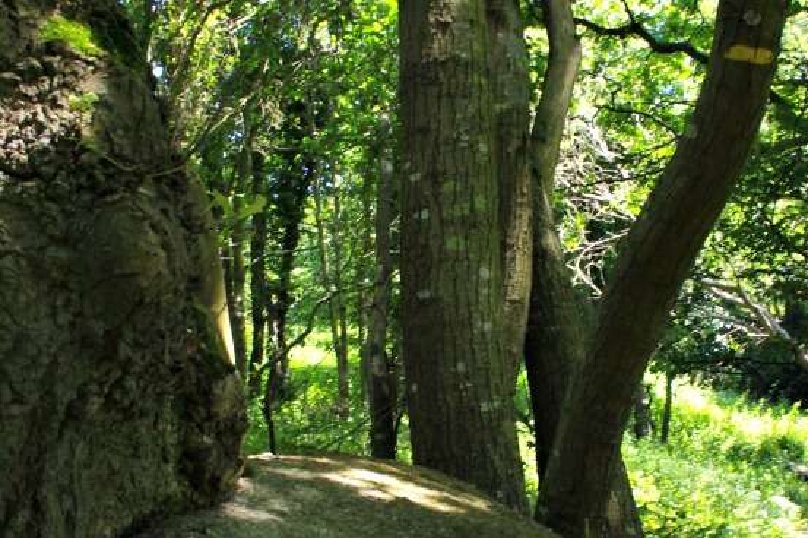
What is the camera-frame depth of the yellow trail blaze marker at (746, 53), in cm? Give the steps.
Opposite edges: (725, 52), (774, 58)
True size across the view ~ 18.9 cm
Apparent size = sqrt((774 - 725)**2 + (58 - 52)**2) = 49 px
Focal length ~ 990 px
Depth = focal length * true size / apparent size = 990 * 18.9 / 49 = 381.9 cm
